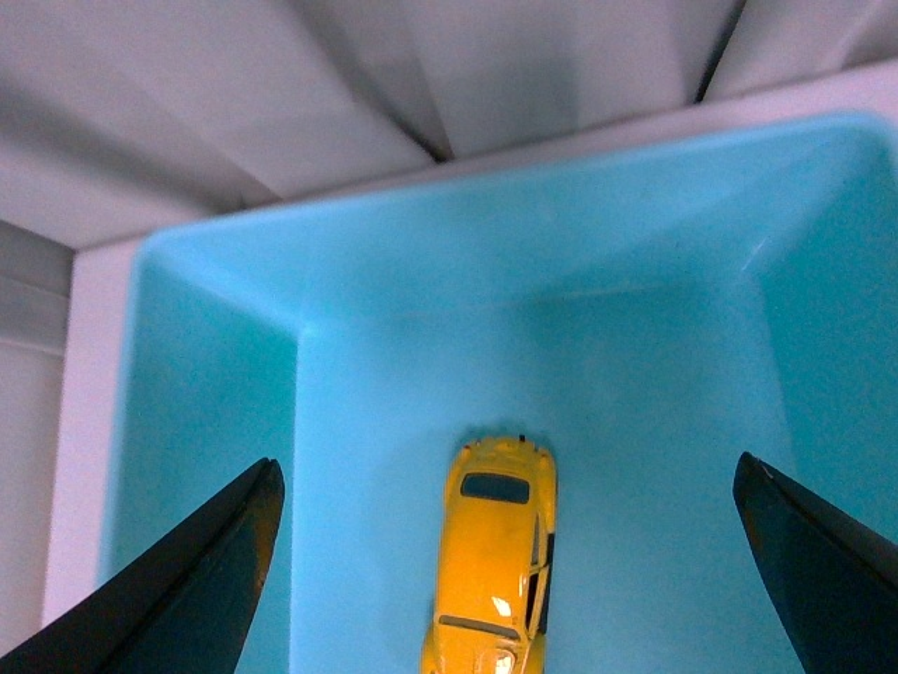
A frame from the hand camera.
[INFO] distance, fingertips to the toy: 118 mm.
